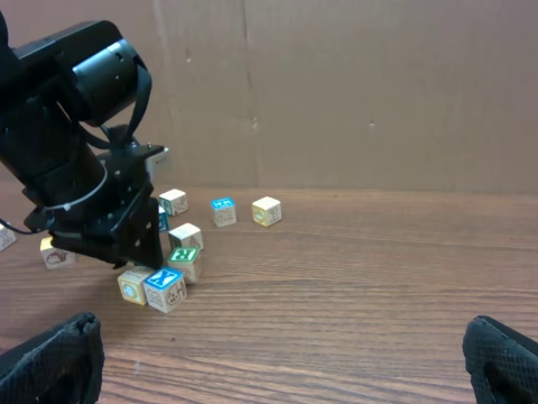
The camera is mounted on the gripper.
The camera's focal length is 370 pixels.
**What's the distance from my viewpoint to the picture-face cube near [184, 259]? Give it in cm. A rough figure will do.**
Around 40 cm.

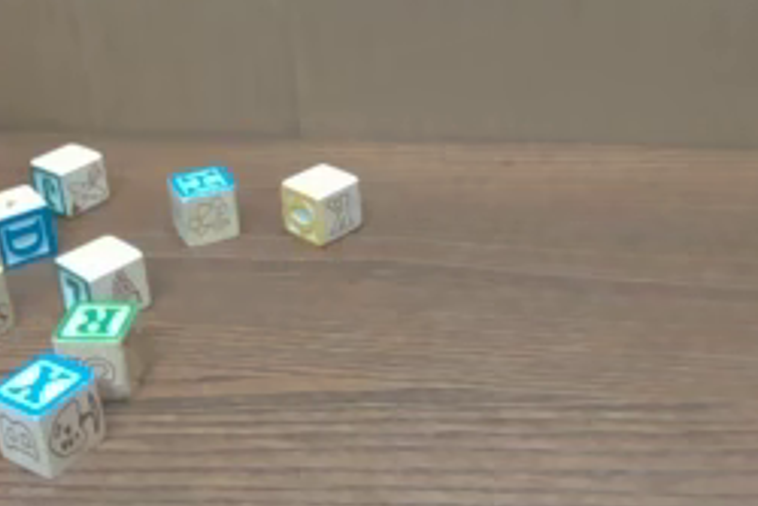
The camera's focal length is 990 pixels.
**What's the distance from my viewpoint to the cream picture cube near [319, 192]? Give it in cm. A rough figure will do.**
Around 51 cm.

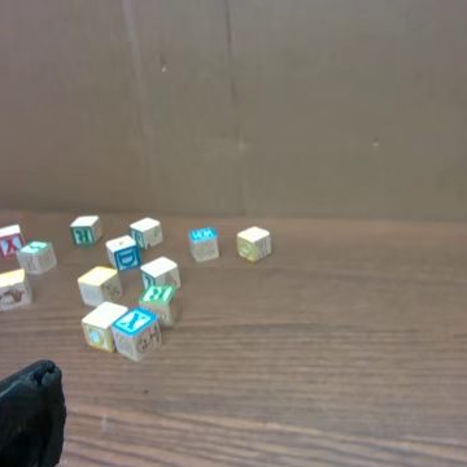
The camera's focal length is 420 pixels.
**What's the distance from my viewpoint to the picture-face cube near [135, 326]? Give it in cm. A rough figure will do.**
Around 37 cm.

